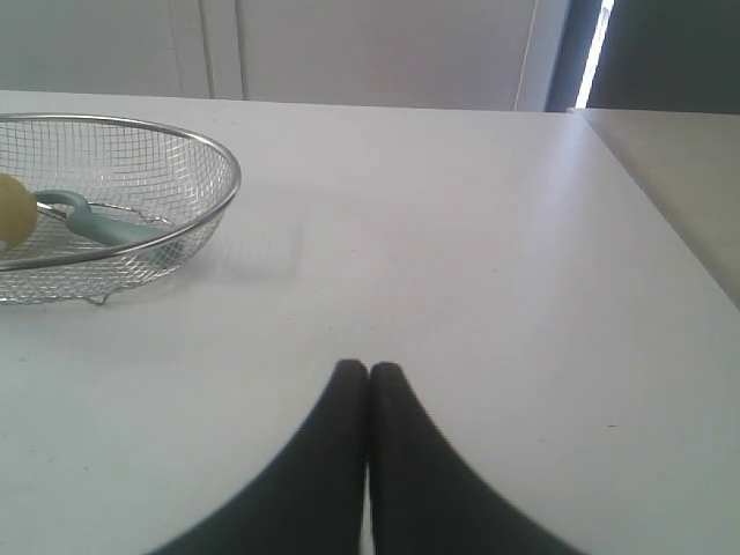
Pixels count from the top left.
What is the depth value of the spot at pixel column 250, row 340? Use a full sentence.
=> From where the picture was taken, the spot at pixel column 250, row 340 is about 360 mm away.
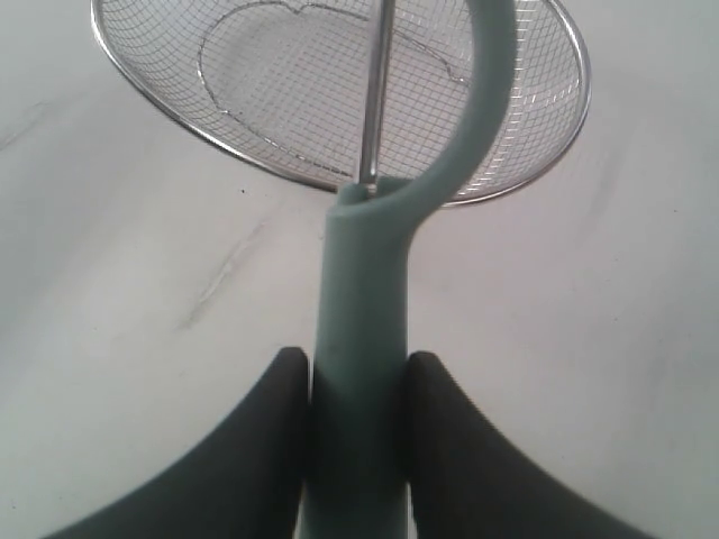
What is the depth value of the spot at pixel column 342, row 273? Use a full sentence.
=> From where the picture was taken, the spot at pixel column 342, row 273 is about 108 mm away.
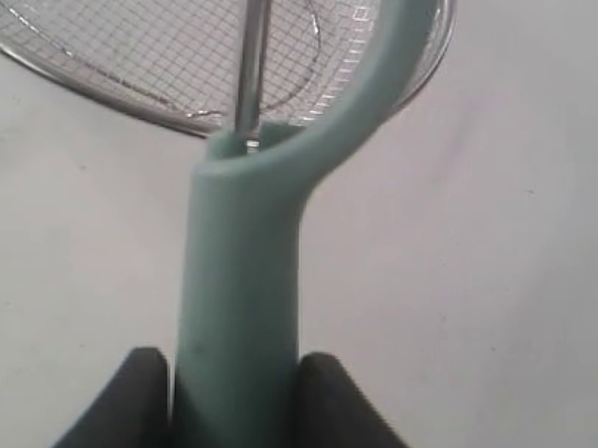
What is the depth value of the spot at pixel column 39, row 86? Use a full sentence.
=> From where the picture was taken, the spot at pixel column 39, row 86 is about 337 mm away.
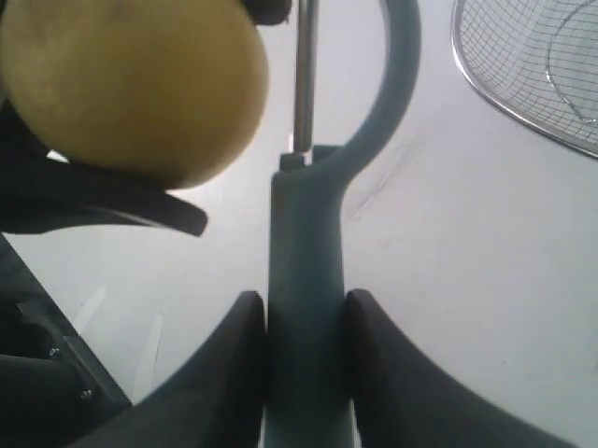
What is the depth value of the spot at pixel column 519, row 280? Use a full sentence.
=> From where the picture was taken, the spot at pixel column 519, row 280 is about 278 mm away.
